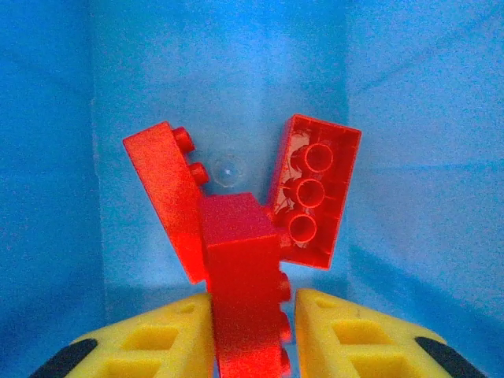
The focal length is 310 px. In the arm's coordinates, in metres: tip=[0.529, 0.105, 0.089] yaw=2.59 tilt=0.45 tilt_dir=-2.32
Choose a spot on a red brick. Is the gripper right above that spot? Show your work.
Red brick: at (240, 260)
Going straight down, the gripper lands at: (256, 305)
Gap right in the picture ≈ -0.006 m
Gap up in the picture ≈ 0.017 m
Picture right, in the arm's axes = (cos(yaw), sin(yaw)) = (cos(2.59), sin(2.59)) = (-0.852, 0.524)
Picture up, in the arm's axes = (-sin(yaw), cos(yaw)) = (-0.524, -0.852)
Move = gap right × picture right + gap up × picture up = -0.006 × (-0.852, 0.524) + 0.017 × (-0.524, -0.852) = (-0.004, -0.018) m
Target = tip + move = (0.529, 0.105) + (-0.004, -0.018) = (0.525, 0.087) m
Distance to move = √((-0.004)² + (-0.018)²) = 0.018 m
Lined up (within 0.02 m)? 0.018 < 0.02, so yes
